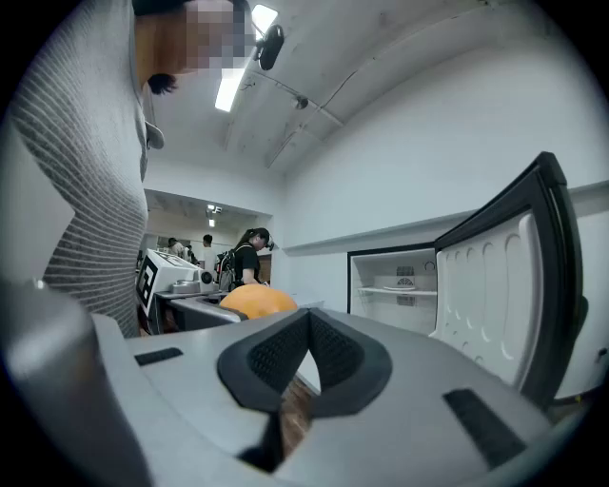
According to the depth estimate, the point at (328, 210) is 192 cm from the camera.
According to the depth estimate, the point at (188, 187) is 200 cm from the camera.
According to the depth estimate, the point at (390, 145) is 126 cm from the camera.
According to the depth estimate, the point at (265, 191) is 286 cm from the camera.
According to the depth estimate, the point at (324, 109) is 164 cm from the camera.
